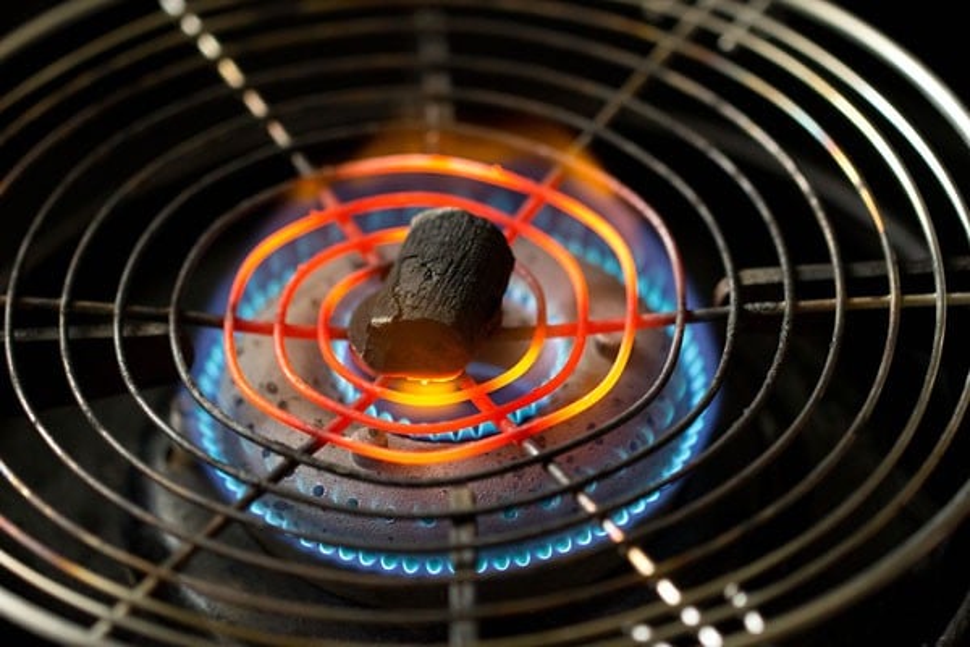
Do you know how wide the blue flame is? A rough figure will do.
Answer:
About 11 cm.
